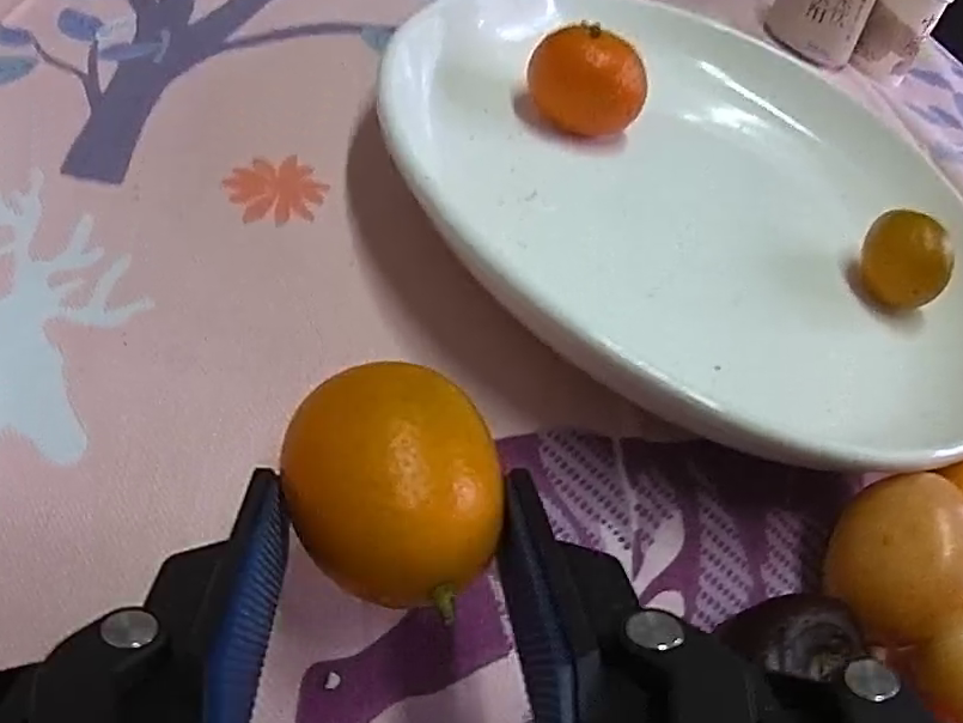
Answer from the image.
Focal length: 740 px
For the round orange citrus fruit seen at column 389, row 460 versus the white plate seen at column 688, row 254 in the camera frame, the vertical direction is down.
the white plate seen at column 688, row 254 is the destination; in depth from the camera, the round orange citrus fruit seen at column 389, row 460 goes farther
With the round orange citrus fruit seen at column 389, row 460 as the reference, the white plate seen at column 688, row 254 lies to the right in the picture.
